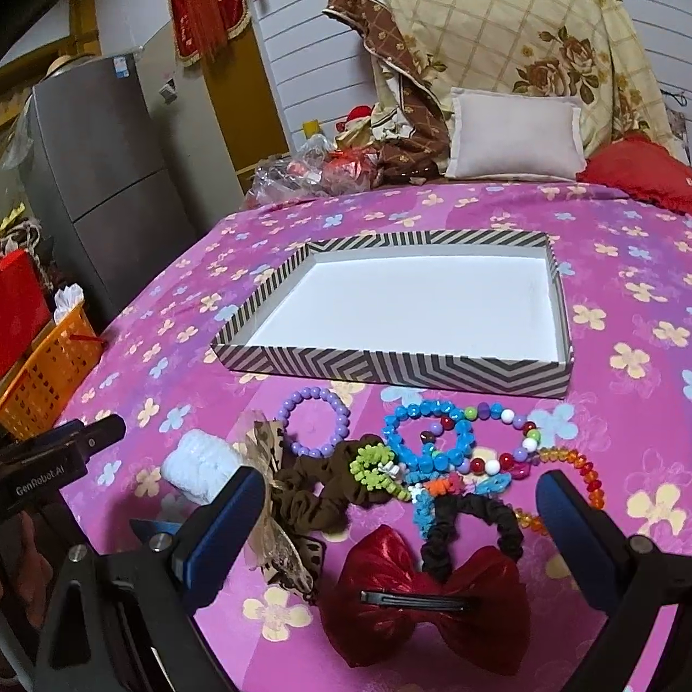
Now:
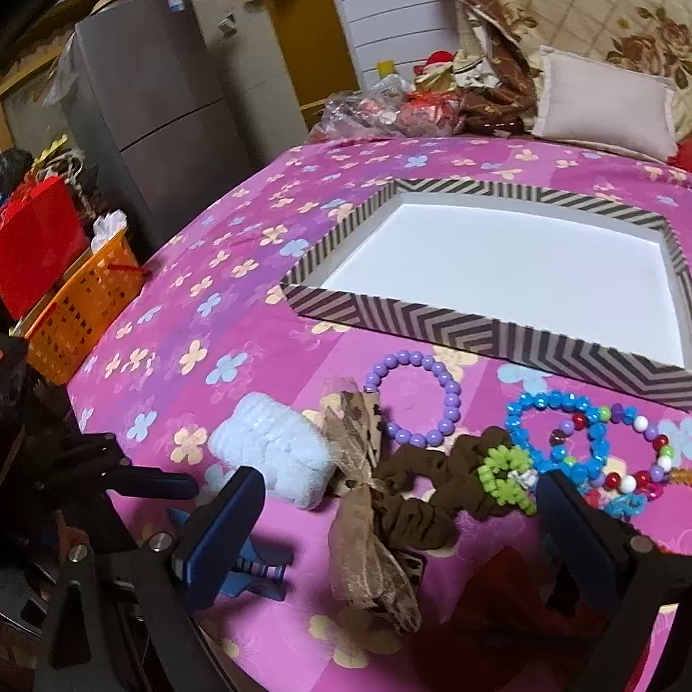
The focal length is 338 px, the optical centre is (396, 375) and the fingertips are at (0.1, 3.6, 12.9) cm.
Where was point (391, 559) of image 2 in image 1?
[284, 534]
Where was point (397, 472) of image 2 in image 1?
[294, 475]
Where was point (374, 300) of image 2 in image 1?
[278, 349]
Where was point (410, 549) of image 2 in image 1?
[310, 535]
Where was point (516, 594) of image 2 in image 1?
[392, 563]
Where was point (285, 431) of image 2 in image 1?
[213, 454]
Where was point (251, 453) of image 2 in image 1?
[189, 472]
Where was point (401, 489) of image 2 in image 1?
[298, 489]
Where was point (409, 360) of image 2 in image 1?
[310, 394]
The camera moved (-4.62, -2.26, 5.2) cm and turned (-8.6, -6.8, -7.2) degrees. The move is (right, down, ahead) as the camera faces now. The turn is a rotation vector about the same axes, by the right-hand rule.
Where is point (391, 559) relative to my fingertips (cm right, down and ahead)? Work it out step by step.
In image 1: (284, 534)
Lens distortion: large, but it has little effect on this depth
Corrected for the turn = (284, 534) rotated by (8.6, 6.8, 7.2) degrees = (317, 460)
Parallax in y = 460 - 559 = -99 px
Pixels from centre = 460 - 375 = 85 px
Depth = (focal length * move down - pixels from centre * move ahead) / parallax = (338 * (-2.26) - 85 * 5.2) / (-99) = (-763.88 - 442) / (-99) = -1205.88 / (-99) = 12.2 cm
Right of the camera: about -0.2 cm
Down from the camera: about 7.4 cm
Offset = (right, down, depth) - fingertips = (-0.2, 7.4, 12.2) - (0.1, 3.6, 12.9) = (-0.3, 3.8, -0.7) cm
Would the fingertips close on that exact spot? no
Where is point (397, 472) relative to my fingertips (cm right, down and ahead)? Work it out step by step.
In image 1: (294, 475)
Lens distortion: too large to triangulate
Depth: about 16.2 cm
Right of the camera: about 0.1 cm
Down from the camera: about 4.8 cm
Offset = (right, down, depth) - fingertips = (0.1, 4.8, 16.2) - (0.1, 3.6, 12.9) = (0.0, 1.2, 3.3) cm
Would the fingertips close on that exact spot? no
